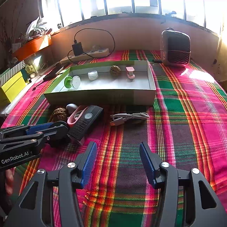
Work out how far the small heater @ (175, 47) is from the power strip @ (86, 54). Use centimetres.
That's roughly 38.0cm.
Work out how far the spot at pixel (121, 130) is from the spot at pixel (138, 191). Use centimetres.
That's roughly 9.3cm.
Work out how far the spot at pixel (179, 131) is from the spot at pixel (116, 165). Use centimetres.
That's roughly 10.8cm.
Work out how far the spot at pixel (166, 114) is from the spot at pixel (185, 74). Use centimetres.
That's roughly 21.3cm.
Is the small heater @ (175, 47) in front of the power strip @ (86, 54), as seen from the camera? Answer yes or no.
Yes
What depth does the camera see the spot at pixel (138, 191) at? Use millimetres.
That's 97mm.
